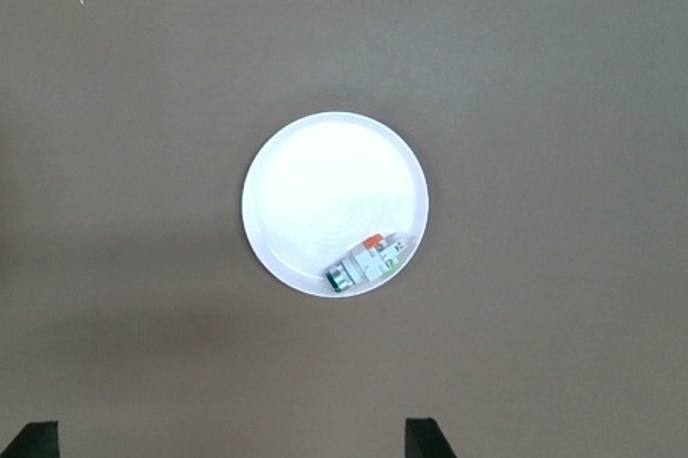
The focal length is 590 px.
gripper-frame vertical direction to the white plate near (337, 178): Up.
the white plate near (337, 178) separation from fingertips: 0.445m.
